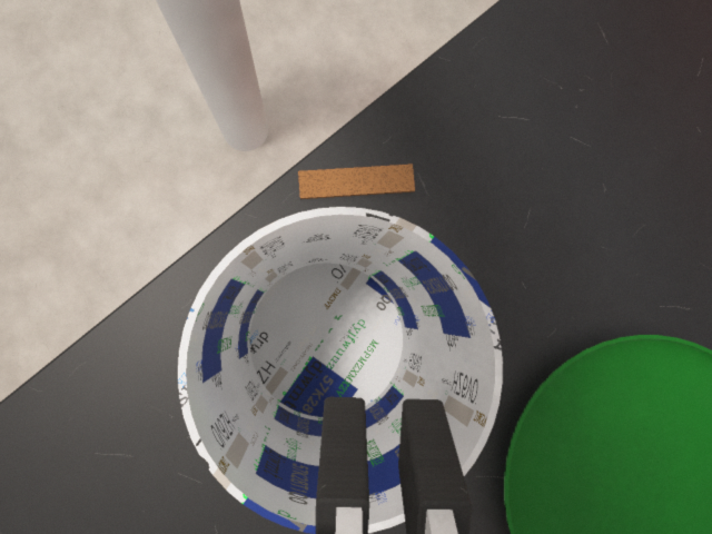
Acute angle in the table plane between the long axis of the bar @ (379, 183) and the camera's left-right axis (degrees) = 5
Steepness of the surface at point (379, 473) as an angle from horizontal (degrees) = 90
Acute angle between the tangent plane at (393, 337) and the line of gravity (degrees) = 90
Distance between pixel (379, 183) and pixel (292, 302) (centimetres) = 11
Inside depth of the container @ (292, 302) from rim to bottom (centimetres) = 21
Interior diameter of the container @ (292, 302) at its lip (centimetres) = 12
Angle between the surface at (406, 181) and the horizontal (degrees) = 0
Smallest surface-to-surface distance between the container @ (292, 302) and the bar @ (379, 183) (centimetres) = 5
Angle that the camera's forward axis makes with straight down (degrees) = 6
